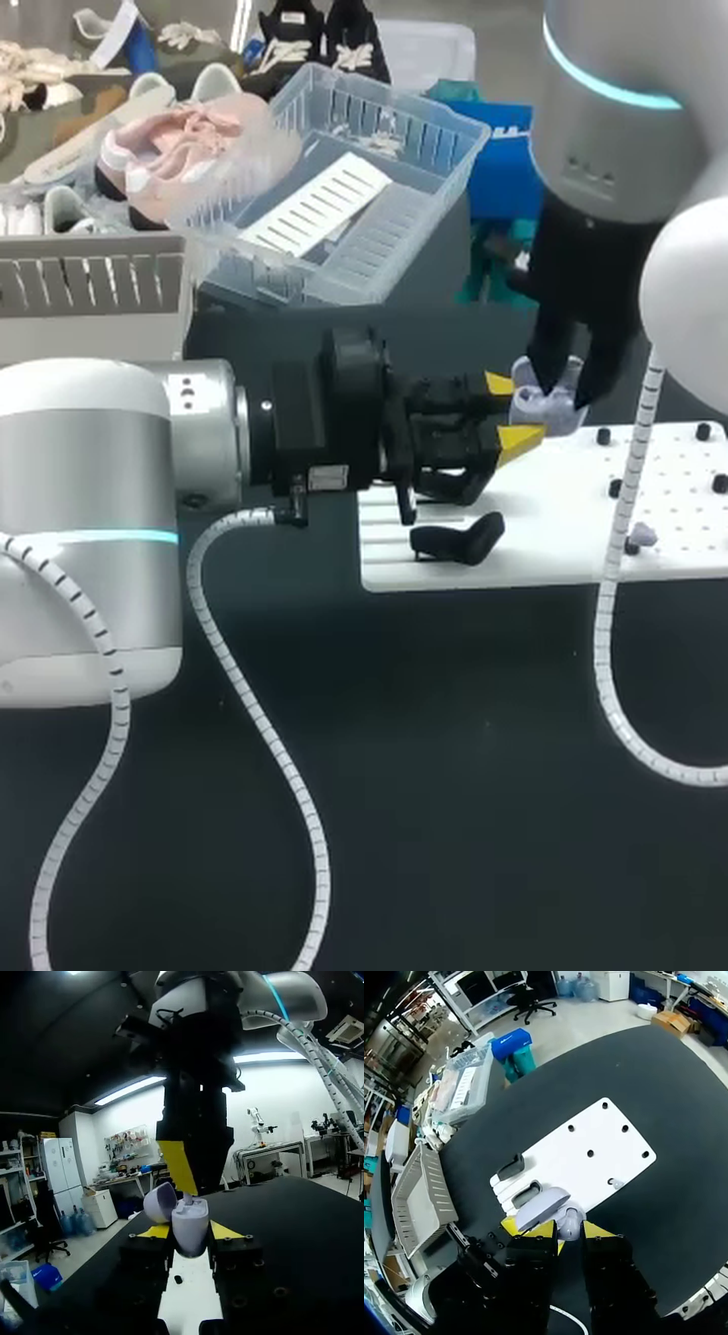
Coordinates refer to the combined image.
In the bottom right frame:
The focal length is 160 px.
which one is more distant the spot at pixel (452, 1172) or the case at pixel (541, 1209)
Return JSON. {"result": "spot at pixel (452, 1172)"}
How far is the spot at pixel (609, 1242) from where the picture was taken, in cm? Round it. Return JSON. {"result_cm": 7}
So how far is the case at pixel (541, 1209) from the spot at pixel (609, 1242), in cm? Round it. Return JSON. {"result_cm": 5}
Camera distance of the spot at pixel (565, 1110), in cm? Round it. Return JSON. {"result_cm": 32}
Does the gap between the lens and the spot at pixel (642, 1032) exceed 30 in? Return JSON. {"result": false}
